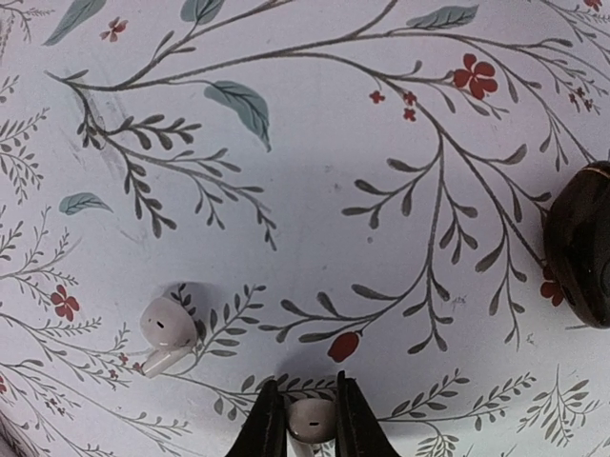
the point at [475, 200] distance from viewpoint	89 millimeters
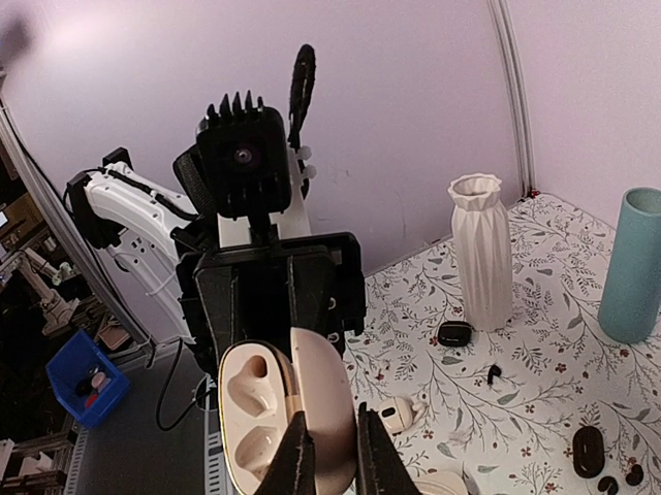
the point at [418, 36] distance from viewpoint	602 millimeters
